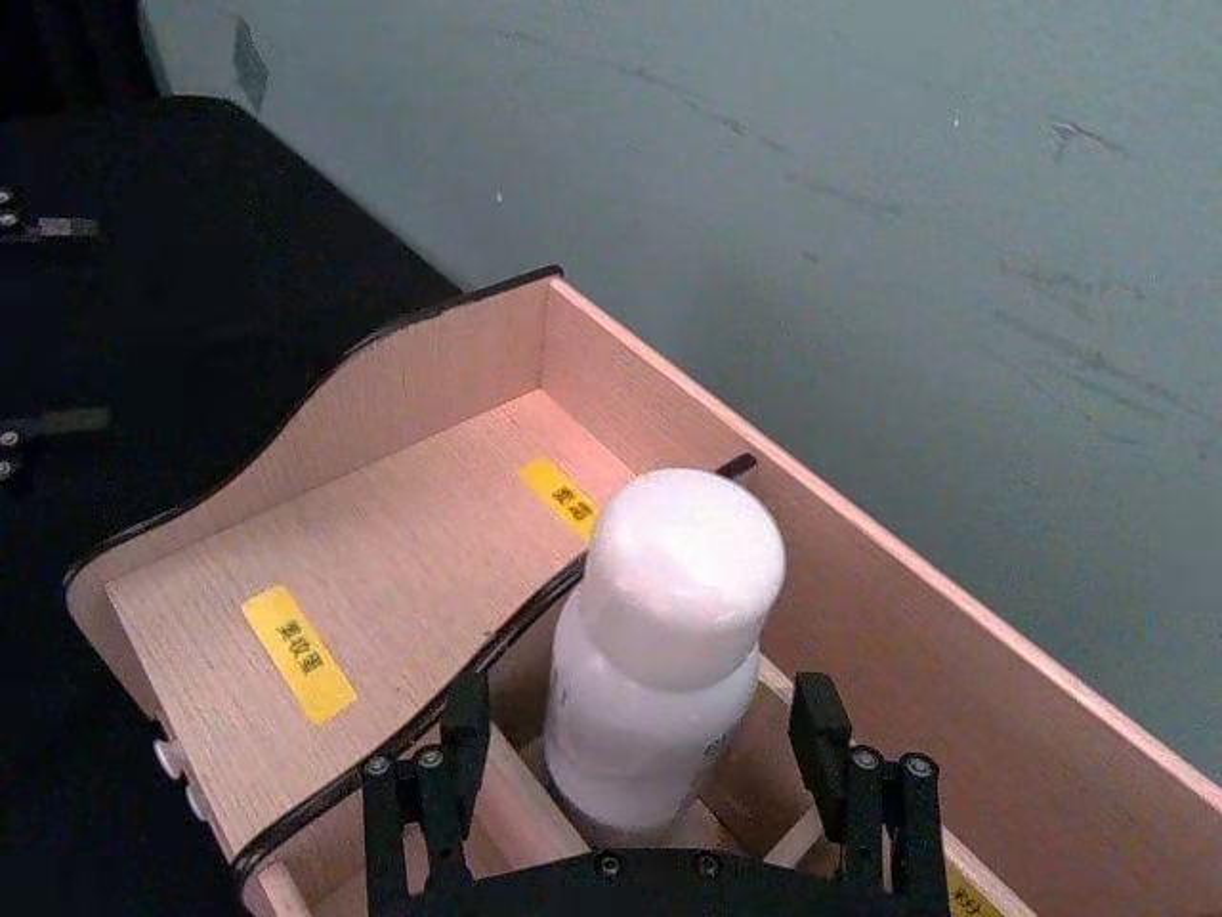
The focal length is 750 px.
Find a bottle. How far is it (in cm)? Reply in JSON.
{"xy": [655, 648], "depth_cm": 13.1}
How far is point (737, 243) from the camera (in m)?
0.325
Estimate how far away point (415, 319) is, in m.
0.252
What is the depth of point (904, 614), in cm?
21.3
